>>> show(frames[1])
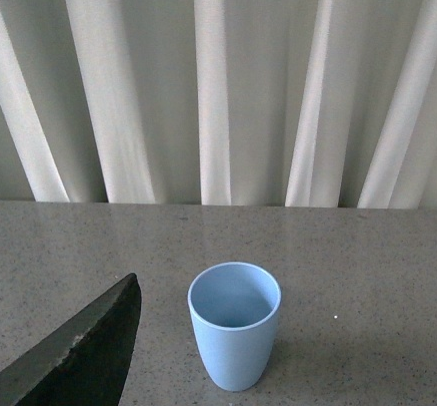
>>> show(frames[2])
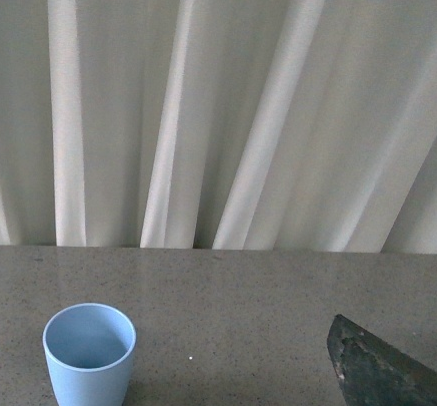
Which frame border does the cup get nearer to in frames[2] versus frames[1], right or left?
Left.
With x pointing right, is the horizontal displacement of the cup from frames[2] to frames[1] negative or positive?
Positive.
